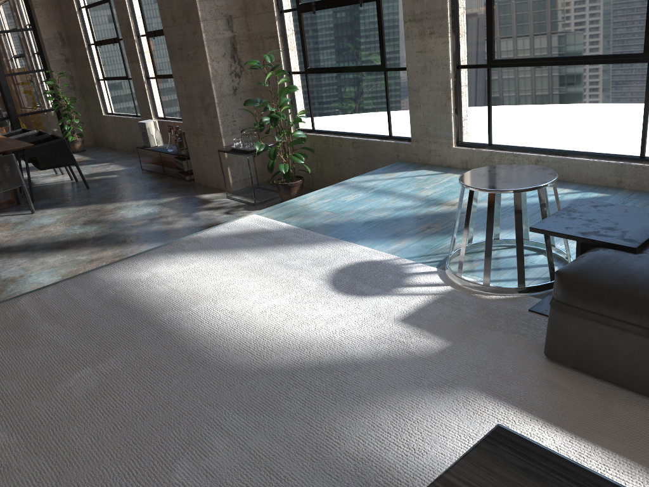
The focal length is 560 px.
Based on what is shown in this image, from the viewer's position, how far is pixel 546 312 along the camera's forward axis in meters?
2.38

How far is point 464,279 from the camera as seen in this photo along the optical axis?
270 cm

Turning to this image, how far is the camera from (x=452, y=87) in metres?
4.56

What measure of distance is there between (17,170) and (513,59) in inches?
225

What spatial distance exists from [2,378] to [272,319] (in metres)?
1.18

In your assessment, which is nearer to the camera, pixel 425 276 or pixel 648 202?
pixel 425 276

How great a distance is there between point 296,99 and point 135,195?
2.46 m

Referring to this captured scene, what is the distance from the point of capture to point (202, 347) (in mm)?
2463

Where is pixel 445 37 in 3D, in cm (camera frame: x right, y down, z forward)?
(96, -162, 443)

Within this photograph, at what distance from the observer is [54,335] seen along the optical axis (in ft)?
9.02

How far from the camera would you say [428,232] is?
135 inches

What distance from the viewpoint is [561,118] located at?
13.1 ft

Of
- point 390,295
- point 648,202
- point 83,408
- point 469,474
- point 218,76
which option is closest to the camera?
point 469,474

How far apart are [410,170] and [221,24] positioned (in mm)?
2899

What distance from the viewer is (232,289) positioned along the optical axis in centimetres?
299

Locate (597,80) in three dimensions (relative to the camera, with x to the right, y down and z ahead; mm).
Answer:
(1816, -1084, 3732)

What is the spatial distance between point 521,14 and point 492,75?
1.57ft

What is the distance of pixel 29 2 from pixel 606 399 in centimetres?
1195

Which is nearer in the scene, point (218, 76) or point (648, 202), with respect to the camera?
point (648, 202)

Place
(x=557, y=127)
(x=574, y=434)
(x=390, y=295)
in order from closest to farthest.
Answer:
(x=574, y=434), (x=390, y=295), (x=557, y=127)

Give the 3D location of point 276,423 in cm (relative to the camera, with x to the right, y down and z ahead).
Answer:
(-17, 62, 193)

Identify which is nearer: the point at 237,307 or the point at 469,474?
the point at 469,474

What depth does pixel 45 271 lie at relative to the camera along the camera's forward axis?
493cm
